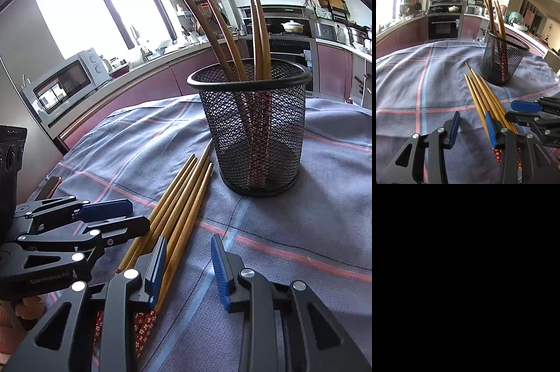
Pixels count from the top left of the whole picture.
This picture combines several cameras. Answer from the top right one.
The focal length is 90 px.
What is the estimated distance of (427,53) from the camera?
8.56 inches

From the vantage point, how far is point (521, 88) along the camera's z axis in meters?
0.182

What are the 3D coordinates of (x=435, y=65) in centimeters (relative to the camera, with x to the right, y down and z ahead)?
(-7.6, -6.0, 18.5)

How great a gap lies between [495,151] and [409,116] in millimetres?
136

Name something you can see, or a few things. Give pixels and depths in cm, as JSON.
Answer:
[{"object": "built-in oven", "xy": [443, 26], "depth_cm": 158.4}]

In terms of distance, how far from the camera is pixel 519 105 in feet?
0.445

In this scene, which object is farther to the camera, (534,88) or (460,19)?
(460,19)

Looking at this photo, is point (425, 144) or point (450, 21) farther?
point (450, 21)

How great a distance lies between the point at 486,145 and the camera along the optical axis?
103 mm

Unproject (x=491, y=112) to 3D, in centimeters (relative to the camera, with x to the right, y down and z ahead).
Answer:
(3.8, 3.3, 13.2)

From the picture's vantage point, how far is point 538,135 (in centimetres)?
6.5

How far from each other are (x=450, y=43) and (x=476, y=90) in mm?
202

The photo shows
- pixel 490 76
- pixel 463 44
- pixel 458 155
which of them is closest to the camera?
pixel 458 155

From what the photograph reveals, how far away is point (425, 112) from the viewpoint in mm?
120

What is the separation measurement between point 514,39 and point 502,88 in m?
0.120

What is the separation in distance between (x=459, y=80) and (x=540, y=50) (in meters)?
0.722

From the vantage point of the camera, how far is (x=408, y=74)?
163 mm

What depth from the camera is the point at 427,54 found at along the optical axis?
8.52 inches
